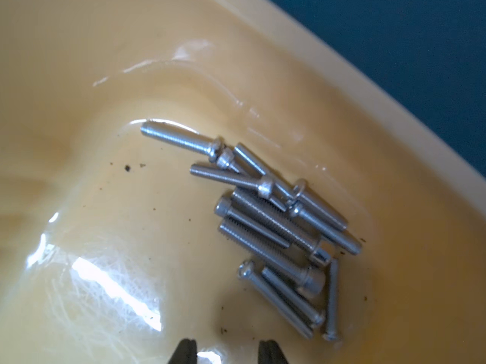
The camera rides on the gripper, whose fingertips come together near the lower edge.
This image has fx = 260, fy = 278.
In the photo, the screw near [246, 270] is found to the right of the gripper.
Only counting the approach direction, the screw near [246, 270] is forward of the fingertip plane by 3 centimeters.
